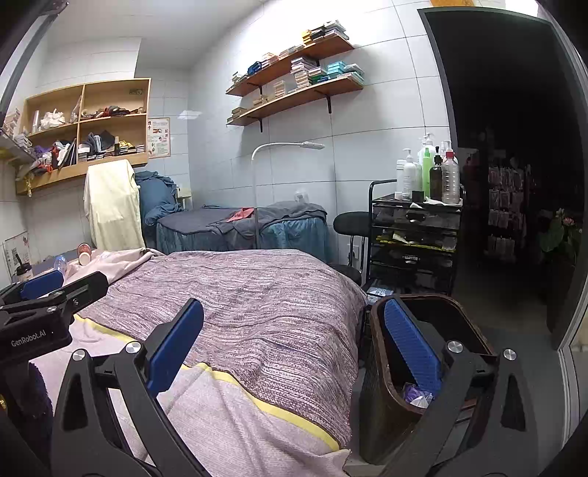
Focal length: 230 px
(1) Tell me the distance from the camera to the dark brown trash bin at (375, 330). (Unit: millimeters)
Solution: 351 millimetres
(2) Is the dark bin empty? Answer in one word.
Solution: No
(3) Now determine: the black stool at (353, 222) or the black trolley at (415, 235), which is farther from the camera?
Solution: the black stool
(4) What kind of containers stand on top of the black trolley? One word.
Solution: Bottles
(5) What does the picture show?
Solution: A robot gripper with blue pads is in a room with cloth-covered beds, wall shelves, a black trolley holding bottles and a dark bin.
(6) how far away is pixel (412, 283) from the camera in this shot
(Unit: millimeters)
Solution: 747 millimetres
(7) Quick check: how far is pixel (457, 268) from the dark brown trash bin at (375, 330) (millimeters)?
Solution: 512 millimetres
